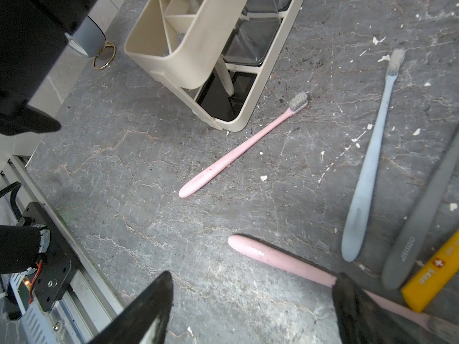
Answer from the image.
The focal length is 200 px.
1. Report the distance the white toothbrush at column 358, row 215 lies ahead of the fingertips along the gripper's heading.
0.070 metres
2. gripper to the yellow toothbrush at column 425, row 285 move?? left right up down fwd back
Right 0.117 metres / down 0.042 metres / forward 0.028 metres
3. Looking down from my wrist, is the white toothbrush at column 358, row 215 off to my left?
No
